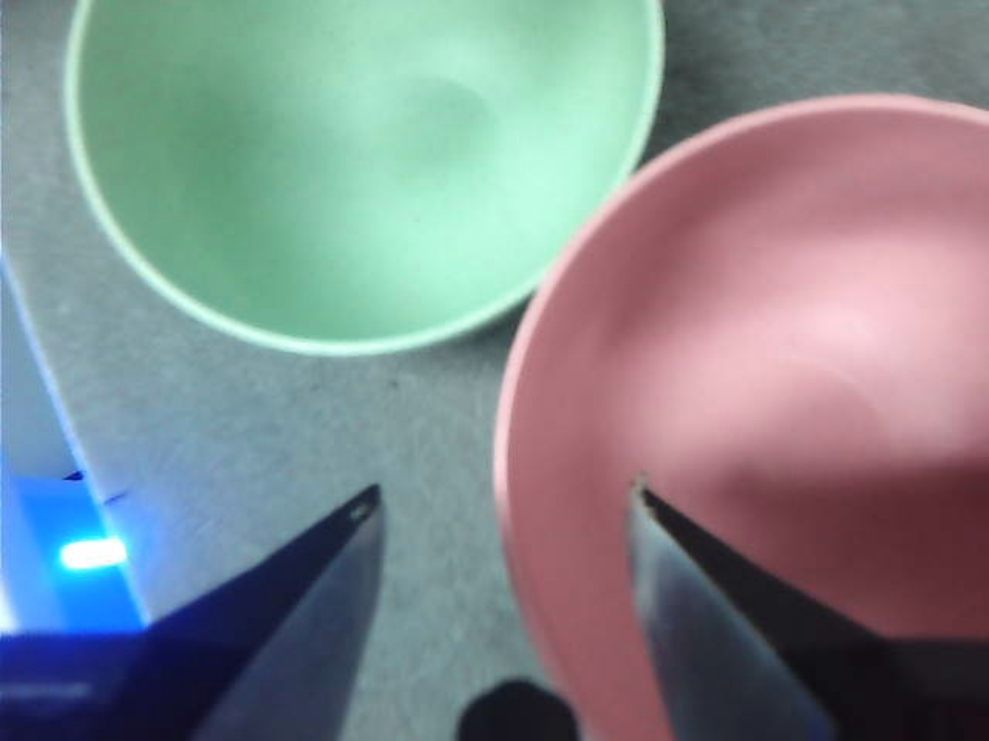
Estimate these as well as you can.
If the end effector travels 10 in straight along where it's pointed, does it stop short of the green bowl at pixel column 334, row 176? no
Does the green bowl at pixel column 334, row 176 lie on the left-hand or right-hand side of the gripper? left
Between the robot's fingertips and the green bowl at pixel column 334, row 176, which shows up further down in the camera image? the robot's fingertips
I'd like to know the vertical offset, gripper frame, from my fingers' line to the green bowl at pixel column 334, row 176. 1.9 in up
